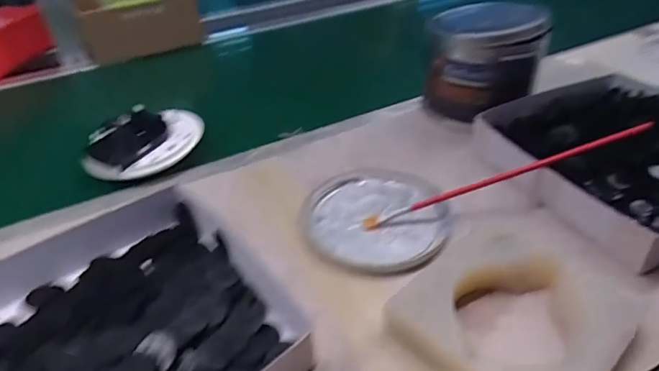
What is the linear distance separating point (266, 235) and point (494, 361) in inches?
7.66

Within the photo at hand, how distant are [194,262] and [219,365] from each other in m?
0.099

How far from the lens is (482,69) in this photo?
47.7 centimetres

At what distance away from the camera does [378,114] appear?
56.2 cm

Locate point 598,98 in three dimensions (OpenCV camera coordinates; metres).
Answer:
(0.306, -0.099, 0.525)

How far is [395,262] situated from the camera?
0.375 metres

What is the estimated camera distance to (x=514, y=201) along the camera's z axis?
0.405m

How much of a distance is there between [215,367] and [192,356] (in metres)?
0.018

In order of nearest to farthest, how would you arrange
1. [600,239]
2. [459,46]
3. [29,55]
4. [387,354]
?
[387,354] → [600,239] → [459,46] → [29,55]

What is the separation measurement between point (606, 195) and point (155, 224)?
405 mm

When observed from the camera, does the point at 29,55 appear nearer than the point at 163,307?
No

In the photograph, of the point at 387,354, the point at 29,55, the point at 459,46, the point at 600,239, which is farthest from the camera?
the point at 29,55

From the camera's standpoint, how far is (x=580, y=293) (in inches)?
13.13

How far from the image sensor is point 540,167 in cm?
39.4

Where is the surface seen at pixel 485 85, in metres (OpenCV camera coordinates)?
(0.165, -0.106, 0.488)

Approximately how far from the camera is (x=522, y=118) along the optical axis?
1.630ft

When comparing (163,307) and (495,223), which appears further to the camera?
(495,223)

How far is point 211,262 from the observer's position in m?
0.367

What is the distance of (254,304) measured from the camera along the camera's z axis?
13.35 inches

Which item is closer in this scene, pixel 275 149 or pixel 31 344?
pixel 31 344

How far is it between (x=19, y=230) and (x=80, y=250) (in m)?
0.094

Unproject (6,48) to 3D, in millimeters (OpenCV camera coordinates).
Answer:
(-542, -230, 773)

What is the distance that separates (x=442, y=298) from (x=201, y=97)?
2.770 ft
